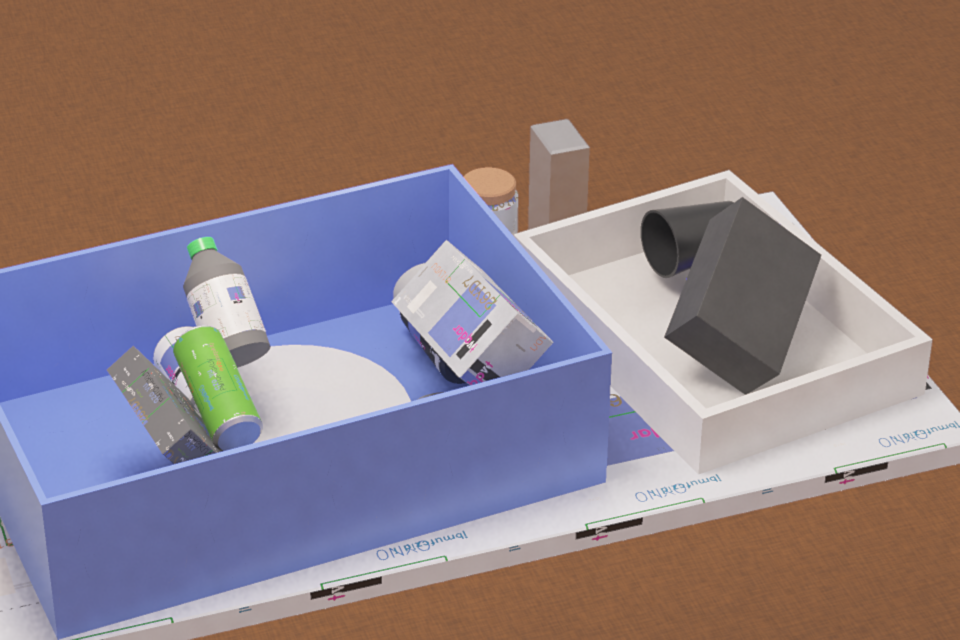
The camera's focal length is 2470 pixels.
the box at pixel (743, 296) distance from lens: 270 centimeters
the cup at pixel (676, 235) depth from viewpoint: 283 centimeters
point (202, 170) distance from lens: 490 centimeters
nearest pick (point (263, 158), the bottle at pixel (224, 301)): the bottle at pixel (224, 301)
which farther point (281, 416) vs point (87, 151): point (87, 151)
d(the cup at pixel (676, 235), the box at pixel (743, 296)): 16 centimeters
